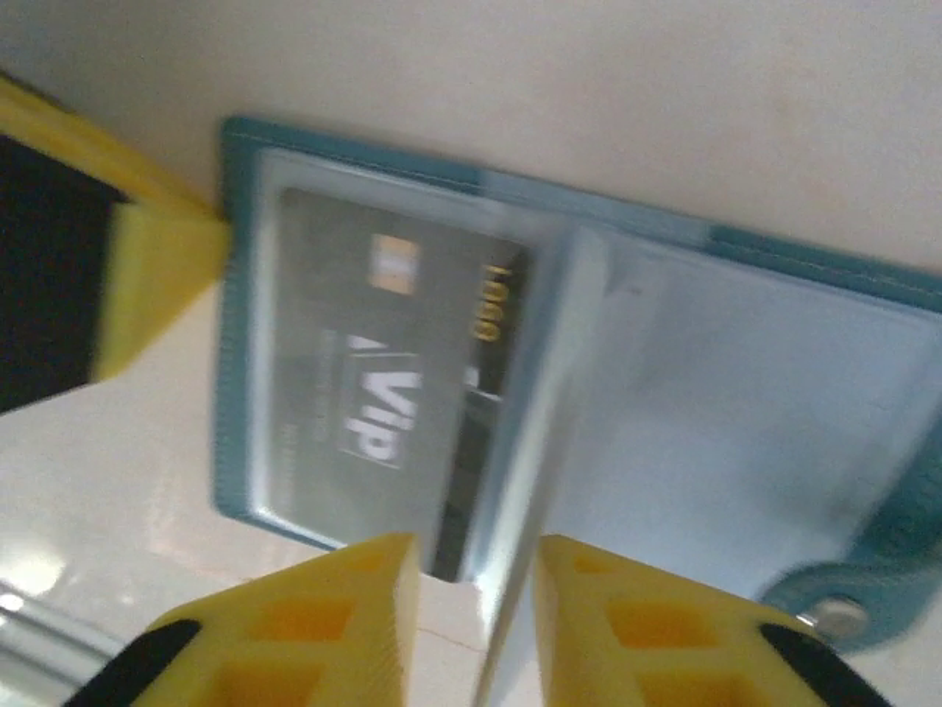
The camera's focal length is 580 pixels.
**Question:** Compared with the left side of the image, does the right side show less or more of the snap stud at column 842, row 611? Answer in JSON.
**Answer:** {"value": "more"}

**Question:** Coming at the snap stud at column 842, row 611 from the same side as the dark credit card at column 383, row 413: is that the left or right in the camera image? Answer in JSON.
**Answer:** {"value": "left"}

**Question:** Suppose the image is rotated 180 degrees. Which of the dark credit card at column 383, row 413 or the snap stud at column 842, row 611 would end up nearer the top edge? Answer in JSON.
**Answer:** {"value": "the snap stud"}

